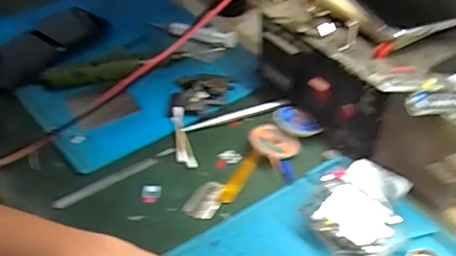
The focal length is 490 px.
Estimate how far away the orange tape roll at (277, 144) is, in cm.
45.3
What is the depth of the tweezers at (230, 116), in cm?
49.1
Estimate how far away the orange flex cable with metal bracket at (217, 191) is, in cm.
42.9
